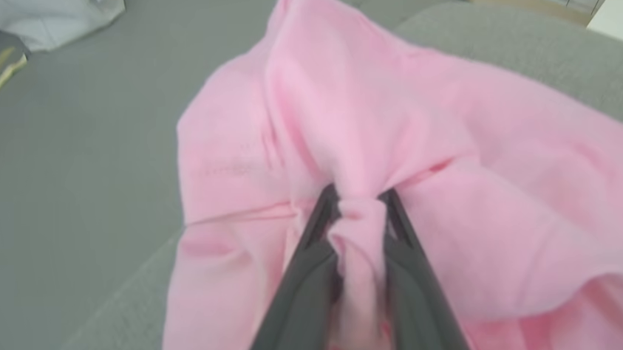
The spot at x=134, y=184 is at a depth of 67.8 cm.
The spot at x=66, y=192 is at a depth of 69.9 cm.
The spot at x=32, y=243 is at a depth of 66.2 cm.
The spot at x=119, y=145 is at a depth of 73.1 cm.
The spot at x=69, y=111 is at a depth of 80.5 cm.
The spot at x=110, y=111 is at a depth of 78.3 cm.
